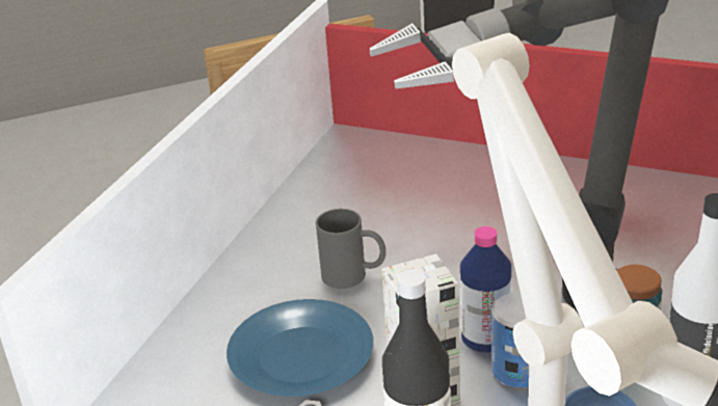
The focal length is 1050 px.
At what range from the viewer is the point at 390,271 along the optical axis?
1.294 metres

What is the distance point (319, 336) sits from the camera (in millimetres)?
1513

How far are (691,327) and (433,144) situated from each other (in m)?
0.782

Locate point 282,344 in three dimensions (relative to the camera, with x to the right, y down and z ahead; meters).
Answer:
(-0.110, 0.202, 1.505)

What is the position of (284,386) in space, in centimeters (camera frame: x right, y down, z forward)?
(-10.1, 24.8, 142.1)

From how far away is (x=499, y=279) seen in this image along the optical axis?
1403 millimetres

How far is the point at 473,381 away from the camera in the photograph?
1420mm

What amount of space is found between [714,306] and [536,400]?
0.238 meters

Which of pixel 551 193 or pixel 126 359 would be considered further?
pixel 126 359

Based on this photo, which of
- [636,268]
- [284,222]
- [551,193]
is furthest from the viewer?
[284,222]

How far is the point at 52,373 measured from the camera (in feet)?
4.398

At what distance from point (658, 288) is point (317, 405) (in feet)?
1.535

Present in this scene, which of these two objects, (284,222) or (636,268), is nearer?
(636,268)

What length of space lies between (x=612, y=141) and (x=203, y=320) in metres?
0.647

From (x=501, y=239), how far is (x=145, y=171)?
58.1 centimetres

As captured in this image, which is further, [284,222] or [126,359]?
[284,222]

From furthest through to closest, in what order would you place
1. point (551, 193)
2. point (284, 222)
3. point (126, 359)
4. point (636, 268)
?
point (284, 222) → point (126, 359) → point (636, 268) → point (551, 193)

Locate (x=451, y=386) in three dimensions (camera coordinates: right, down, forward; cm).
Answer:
(11.8, 23.5, 135.1)

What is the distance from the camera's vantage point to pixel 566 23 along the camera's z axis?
4.735ft

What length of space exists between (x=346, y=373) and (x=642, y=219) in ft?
1.943

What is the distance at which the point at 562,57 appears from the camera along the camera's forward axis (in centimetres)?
179.6

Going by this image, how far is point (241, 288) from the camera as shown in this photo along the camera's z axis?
5.347ft

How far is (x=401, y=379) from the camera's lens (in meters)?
1.159
